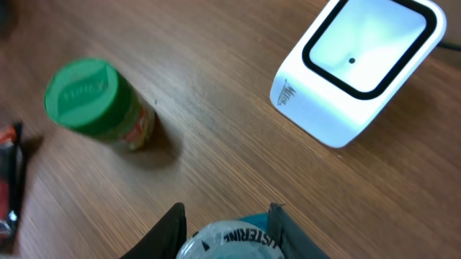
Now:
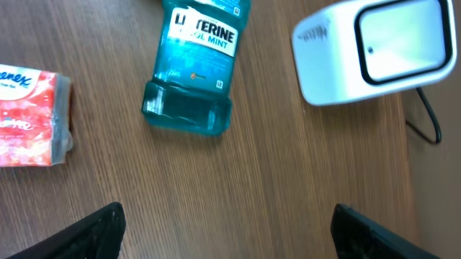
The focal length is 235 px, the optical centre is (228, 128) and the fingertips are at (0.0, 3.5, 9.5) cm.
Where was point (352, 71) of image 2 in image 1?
[342, 101]
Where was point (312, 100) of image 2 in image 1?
[337, 144]
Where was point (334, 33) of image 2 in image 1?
[297, 84]
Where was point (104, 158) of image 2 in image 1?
out of view
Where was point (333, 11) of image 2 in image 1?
[282, 70]
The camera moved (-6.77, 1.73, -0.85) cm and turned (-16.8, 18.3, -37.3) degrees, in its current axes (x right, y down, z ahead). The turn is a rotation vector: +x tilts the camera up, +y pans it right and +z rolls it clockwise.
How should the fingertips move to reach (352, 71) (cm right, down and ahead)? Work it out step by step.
Same point in image 1: (342, 101)
Lens distortion: small
Without the rotation = (342, 101) rotated by (16.8, -18.3, 37.3) degrees = (280, 87)
Parallax in x = 280 − 352 = -72 px
Pixels from centre = 280 − 228 = 52 px
Depth = (focal length × move right − pixels from centre × move ahead) ÷ parallax = (235 × (-6.77) − 52 × (-0.85)) ÷ (-72) = (-1590.95 − (-44.2)) ÷ (-72) = -1546.75 ÷ (-72) = 21.5 cm
Right of the camera ≈ 11.5 cm
Down from the camera ≈ -5.3 cm
Offset = (right, down, depth) − fingertips = (11.5, -5.3, 21.5) − (0.0, 3.5, 9.5) = (11.5, -8.8, 12.0) cm
Between the fingers? no
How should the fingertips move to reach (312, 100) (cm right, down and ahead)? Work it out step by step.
Same point in image 1: (337, 144)
Lens distortion: small
Without the rotation = (337, 144) rotated by (16.8, -18.3, 37.3) degrees = (251, 115)
Parallax in x = 251 − 312 = -61 px
Pixels from centre = 251 − 228 = 23 px
Depth = (focal length × move right − pixels from centre × move ahead) ÷ parallax = (235 × (-6.77) − 23 × (-0.85)) ÷ (-61) = (-1590.95 − (-19.55)) ÷ (-61) = -1571.4 ÷ (-61) = 25.8 cm
Right of the camera = (x − centre x) × depth ÷ focal length = (312 − 228) × 25.8 ÷ 235 = 9.2 cm
Down from the camera = (y − centre y) × depth ÷ focal length = (100 − 128) × 25.8 ÷ 235 = -3.1 cm
Offset = (right, down, depth) − fingertips = (9.2, -3.1, 25.8) − (0.0, 3.5, 9.5) = (9.2, -6.6, 16.3) cm
Between the fingers? no
